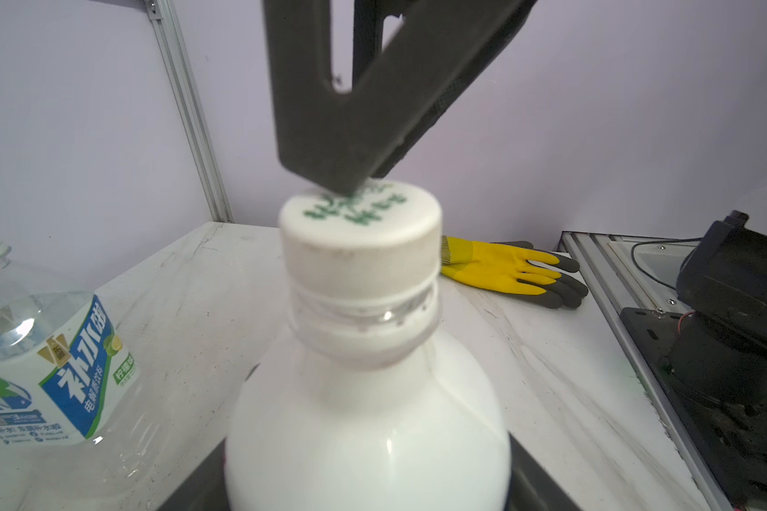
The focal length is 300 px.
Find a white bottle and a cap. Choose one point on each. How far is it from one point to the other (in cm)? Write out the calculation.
White bottle: at (367, 448), depth ≈ 6.0 cm
Cap: at (382, 220), depth ≈ 5.1 cm
Difference across the image ≈ 4.1 cm
Depth difference = 6.0 - 5.1 = 0.9 cm
Straight-line distance = sqrt(difference across the image^2 + depth difference^2) = sqrt(4.1^2 + 0.9^2) = 4.2 cm
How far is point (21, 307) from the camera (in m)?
0.170
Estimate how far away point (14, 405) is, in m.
0.174
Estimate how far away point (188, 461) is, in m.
0.251
